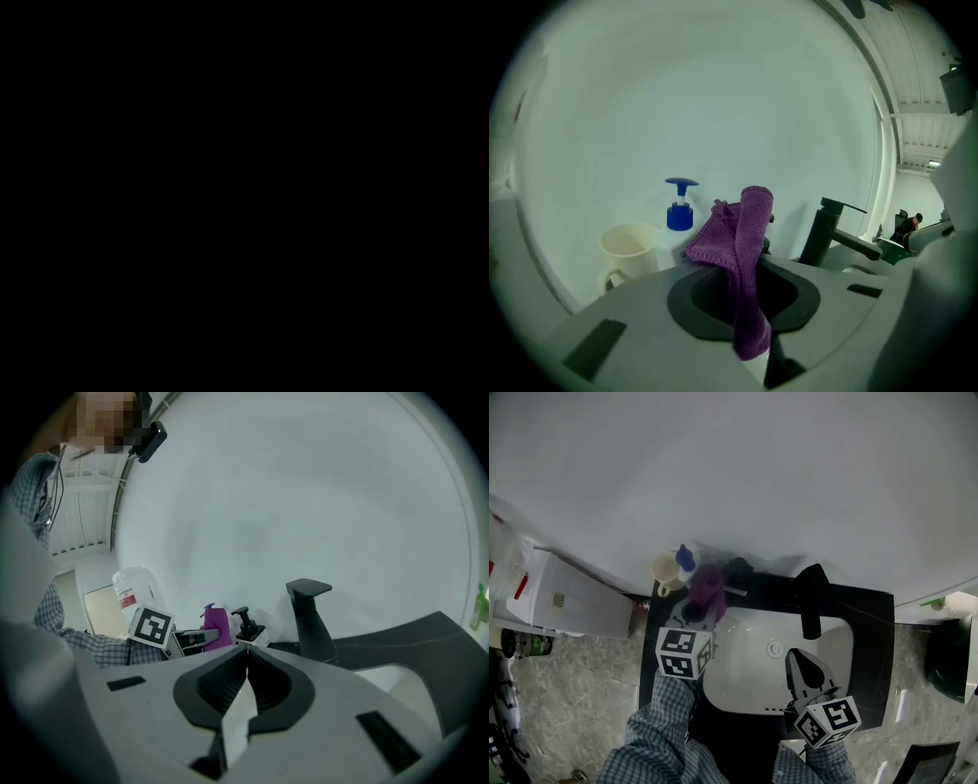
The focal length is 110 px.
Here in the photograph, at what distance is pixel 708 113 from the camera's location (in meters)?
0.150

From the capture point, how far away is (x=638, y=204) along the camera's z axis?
0.146 metres

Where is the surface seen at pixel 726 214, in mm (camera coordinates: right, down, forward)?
(-8, 16, 100)

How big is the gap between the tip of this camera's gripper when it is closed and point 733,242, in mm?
23

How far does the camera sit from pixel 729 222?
100 mm

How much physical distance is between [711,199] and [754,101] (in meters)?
0.183

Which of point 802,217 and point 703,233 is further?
point 802,217

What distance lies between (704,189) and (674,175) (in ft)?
0.161

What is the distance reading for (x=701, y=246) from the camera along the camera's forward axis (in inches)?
3.51

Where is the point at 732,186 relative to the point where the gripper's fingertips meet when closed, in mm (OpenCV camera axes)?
(-14, -70, 78)

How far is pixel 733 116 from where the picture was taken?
162 millimetres

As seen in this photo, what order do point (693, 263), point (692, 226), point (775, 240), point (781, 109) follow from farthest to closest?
point (775, 240), point (781, 109), point (692, 226), point (693, 263)

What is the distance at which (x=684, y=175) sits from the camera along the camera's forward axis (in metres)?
0.161

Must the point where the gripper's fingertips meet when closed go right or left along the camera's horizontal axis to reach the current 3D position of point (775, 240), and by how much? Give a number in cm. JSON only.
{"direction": "right", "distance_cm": 8.5}

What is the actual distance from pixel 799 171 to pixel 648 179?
0.280 metres

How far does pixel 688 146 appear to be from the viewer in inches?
6.03

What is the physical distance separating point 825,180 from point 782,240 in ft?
0.649

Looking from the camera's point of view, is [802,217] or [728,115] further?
[802,217]

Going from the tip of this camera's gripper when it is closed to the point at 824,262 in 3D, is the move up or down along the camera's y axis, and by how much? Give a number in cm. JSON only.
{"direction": "down", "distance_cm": 15.0}

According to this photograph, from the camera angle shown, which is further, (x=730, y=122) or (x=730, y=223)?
(x=730, y=122)

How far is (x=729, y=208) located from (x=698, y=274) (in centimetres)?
5.7

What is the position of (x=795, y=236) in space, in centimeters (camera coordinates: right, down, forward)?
(15.4, 10.3, 26.8)

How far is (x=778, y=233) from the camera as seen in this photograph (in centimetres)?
24.8

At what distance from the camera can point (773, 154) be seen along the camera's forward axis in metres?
0.200

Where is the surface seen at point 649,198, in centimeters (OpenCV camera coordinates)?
(-13.1, 0.4, 15.0)

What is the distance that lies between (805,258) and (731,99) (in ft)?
1.148

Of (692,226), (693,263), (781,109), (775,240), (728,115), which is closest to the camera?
(693,263)
